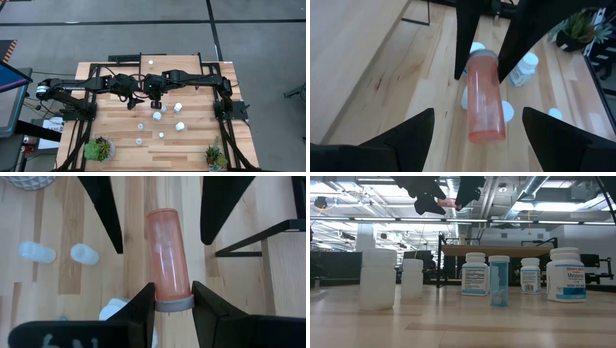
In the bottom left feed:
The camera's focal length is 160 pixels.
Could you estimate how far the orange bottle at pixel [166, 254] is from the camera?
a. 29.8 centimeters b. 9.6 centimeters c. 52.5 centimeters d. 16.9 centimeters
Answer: b.
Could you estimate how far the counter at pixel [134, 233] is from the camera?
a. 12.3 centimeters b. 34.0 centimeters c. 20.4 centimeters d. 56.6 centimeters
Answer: b.
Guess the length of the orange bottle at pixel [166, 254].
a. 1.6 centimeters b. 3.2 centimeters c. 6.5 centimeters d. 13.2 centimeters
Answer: c.
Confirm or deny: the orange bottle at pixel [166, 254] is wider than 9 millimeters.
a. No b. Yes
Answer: b.
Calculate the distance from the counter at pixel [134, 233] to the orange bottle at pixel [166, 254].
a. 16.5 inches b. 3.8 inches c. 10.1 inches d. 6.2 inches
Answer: c.
